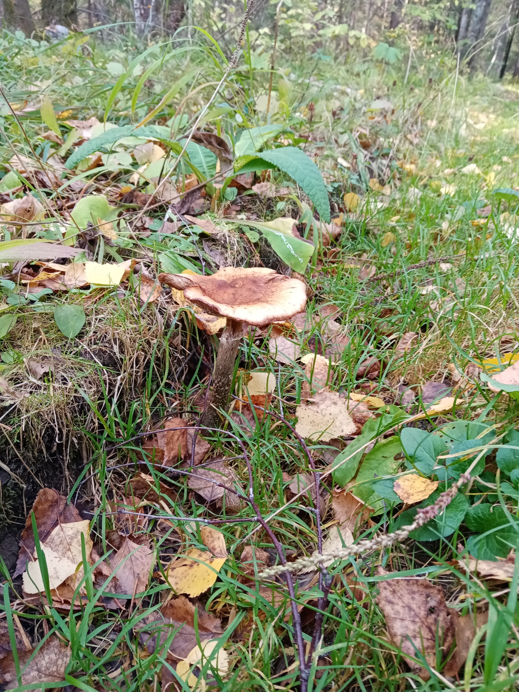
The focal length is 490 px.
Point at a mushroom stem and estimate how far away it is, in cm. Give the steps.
Location: (223, 372)
Edges: (210, 426), (235, 320)
Size in pixels = sqrt((235 - 210)^2 + (426 - 320)^2) = 109 px
Physical size: about 7.9 cm
Distance from the camera = focal length * physical size / size in pixels = 490 * 7.9 / 109 = 35.5 cm
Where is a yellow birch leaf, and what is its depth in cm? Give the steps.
Location: (193, 572)
Edges: (169, 584), (225, 558)
Size in pixels = sqrt((225 - 169)^2 + (584 - 558)^2) = 62 px
Physical size: about 3.8 cm
Distance from the camera = focal length * physical size / size in pixels = 490 * 3.8 / 62 = 30.0 cm
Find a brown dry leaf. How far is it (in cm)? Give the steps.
Location: (415, 618)
Edges: (381, 567), (434, 667)
Size in pixels = sqrt((434 - 381)^2 + (667 - 567)^2) = 113 px
Physical size: about 5.7 cm
Distance from the camera = focal length * physical size / size in pixels = 490 * 5.7 / 113 = 24.7 cm
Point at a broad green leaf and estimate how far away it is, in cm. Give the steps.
Location: (109, 140)
Edges: (65, 162), (153, 126)
Size in pixels = sqrt((153 - 65)^2 + (162 - 126)^2) = 95 px
Physical size: about 8.5 cm
Distance from the camera = focal length * physical size / size in pixels = 490 * 8.5 / 95 = 43.8 cm
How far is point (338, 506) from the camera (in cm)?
31.4
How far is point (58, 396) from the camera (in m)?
0.328
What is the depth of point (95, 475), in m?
0.343
